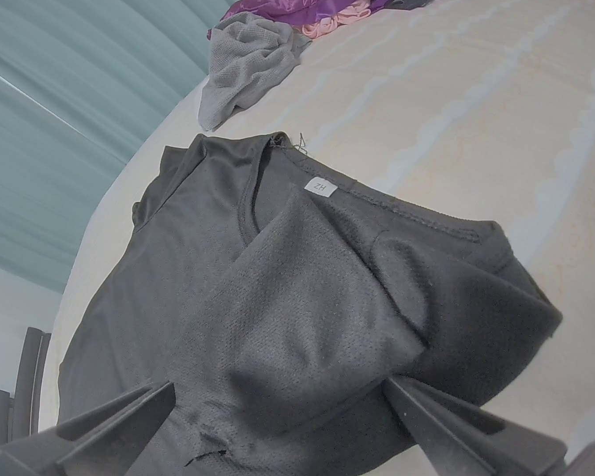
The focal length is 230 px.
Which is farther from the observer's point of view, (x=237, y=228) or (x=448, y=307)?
(x=237, y=228)

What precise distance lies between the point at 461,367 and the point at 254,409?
0.087 m

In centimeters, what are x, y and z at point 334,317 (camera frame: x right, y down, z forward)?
(1.6, 3.3, 9.3)

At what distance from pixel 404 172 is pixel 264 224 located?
0.095 meters

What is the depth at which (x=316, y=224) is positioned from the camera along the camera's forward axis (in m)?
0.114

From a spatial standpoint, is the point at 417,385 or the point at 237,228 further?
the point at 237,228

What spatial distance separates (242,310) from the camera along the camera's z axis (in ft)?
0.356

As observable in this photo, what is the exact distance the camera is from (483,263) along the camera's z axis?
0.080 m

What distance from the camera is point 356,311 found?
0.296 ft

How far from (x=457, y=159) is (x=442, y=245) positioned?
5.5 cm

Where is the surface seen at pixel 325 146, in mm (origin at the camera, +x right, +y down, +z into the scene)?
(22, -70, 173)

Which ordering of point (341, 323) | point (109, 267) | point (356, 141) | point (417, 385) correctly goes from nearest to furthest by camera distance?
point (417, 385) → point (341, 323) → point (356, 141) → point (109, 267)

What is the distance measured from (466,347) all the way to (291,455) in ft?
0.268

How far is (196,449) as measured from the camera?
8.2 centimetres

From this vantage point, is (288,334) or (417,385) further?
(288,334)

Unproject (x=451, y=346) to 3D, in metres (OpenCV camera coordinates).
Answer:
(0.057, 0.037, 0.069)

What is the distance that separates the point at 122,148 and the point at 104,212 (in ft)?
2.805

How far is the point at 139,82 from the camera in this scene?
1057 mm

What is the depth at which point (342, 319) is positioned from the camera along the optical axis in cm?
9.1

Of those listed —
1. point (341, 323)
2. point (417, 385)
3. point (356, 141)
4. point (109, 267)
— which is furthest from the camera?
point (109, 267)

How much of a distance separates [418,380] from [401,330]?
2.0 centimetres

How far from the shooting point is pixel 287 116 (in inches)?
9.02

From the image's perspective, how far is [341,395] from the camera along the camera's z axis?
0.248 feet
